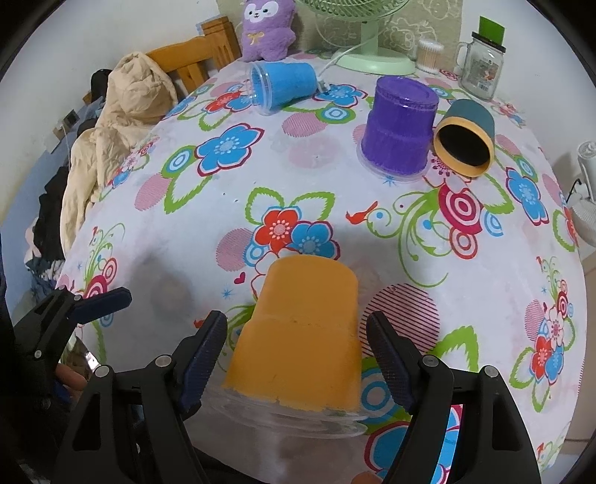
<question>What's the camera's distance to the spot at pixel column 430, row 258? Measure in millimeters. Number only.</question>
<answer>152</answer>
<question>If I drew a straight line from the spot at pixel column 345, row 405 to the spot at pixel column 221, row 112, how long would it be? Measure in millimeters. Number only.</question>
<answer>375</answer>
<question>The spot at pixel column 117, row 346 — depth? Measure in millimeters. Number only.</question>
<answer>155</answer>
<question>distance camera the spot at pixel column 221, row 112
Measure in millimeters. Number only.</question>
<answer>288</answer>
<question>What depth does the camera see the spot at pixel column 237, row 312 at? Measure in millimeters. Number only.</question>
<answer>157</answer>
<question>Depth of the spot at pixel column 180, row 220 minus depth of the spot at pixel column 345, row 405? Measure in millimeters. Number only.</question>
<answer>128</answer>
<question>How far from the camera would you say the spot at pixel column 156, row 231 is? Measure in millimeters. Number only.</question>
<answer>203</answer>
